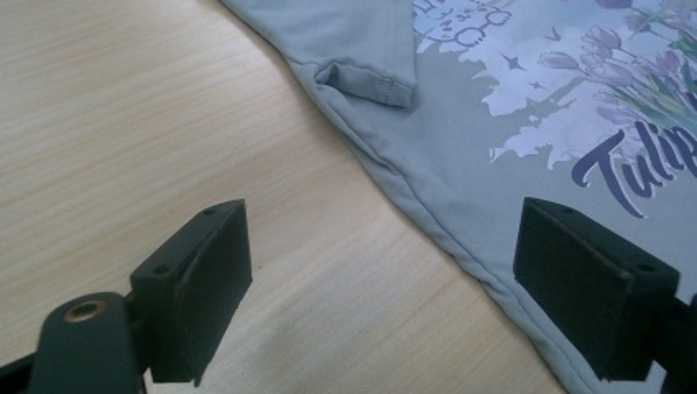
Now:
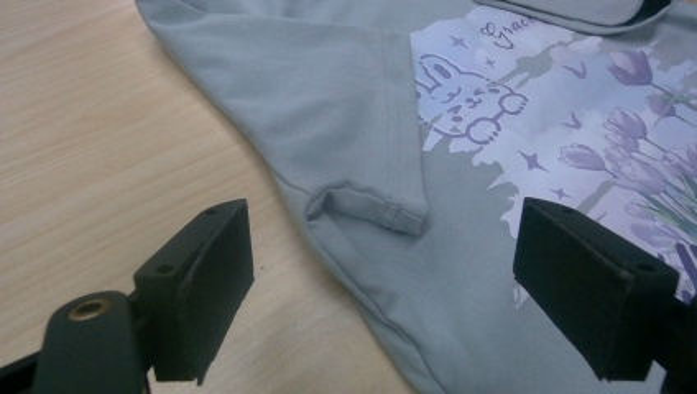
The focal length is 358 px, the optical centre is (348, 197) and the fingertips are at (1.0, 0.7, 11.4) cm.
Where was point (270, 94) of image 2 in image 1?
[288, 8]
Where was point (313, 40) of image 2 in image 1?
out of view
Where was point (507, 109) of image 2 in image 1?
[492, 21]
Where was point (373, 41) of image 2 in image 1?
out of view
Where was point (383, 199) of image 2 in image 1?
[379, 73]
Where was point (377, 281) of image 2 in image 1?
[372, 129]
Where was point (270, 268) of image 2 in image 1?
[286, 130]
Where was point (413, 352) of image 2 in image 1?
[400, 180]
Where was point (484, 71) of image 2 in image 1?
out of view
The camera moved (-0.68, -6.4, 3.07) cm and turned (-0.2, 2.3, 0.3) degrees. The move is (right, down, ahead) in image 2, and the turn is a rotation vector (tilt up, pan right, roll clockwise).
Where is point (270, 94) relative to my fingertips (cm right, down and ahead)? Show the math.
Match in image 1: (288, 8)
Lens distortion: small
With the camera's turn undone = (288, 8) rotated by (0.2, -2.3, -0.3) degrees = (272, 5)
Parallax in y = 5 - 94 = -89 px
Pixels from centre = 5 - 197 = -192 px
Depth = (focal length · move down - pixels from centre · move ahead) / parallax = (358 · (-6.4) - (-192) · 3.07) / (-89) = (-2291.2 - (-589.44)) / (-89) = -1701.76 / (-89) = 19.1 cm
Right of the camera = (x - centre x) · depth / focal length = (270 - 348) · 19.1 / 358 = -4.2 cm
Down from the camera = (y - centre y) · depth / focal length = (94 - 197) · 19.1 / 358 = -5.5 cm
From the fingertips = (right, down, depth) - fingertips = (-4.2, -5.5, 19.1) - (1.0, 0.7, 11.4) = (-5.2, -6.2, 7.7) cm
Between the fingers? no
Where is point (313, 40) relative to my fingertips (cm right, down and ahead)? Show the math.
Match in image 1: out of view, so can't triangulate
Estimated depth ≈ 21.8 cm
Right of the camera = (x - centre x) · depth / focal length = (313 - 348) · 21.8 / 358 = -2.1 cm
Down from the camera = (y - centre y) · depth / focal length = (40 - 197) · 21.8 / 358 = -9.6 cm
From the fingertips = (right, down, depth) - fingertips = (-2.1, -9.6, 21.8) - (1.0, 0.7, 11.4) = (-3.1, -10.3, 10.4) cm
Between the fingers? no
